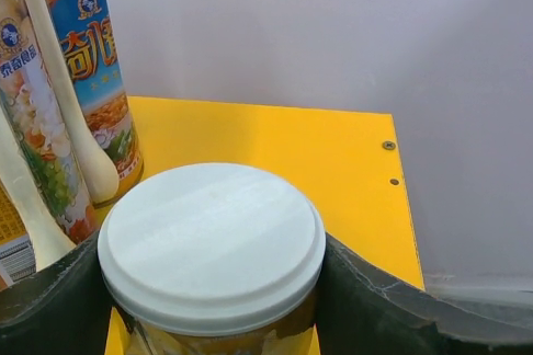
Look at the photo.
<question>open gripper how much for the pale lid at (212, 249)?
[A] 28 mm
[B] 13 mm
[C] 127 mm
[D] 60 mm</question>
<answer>D</answer>
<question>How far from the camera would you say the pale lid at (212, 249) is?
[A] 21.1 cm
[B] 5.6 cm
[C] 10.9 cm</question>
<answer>C</answer>
